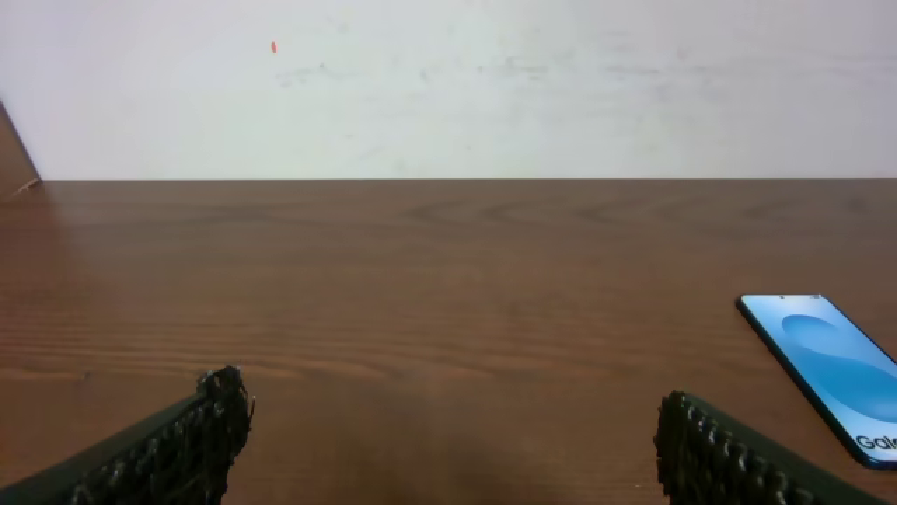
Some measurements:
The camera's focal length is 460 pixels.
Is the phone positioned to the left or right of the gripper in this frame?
Right
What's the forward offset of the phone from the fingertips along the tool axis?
17.6 cm
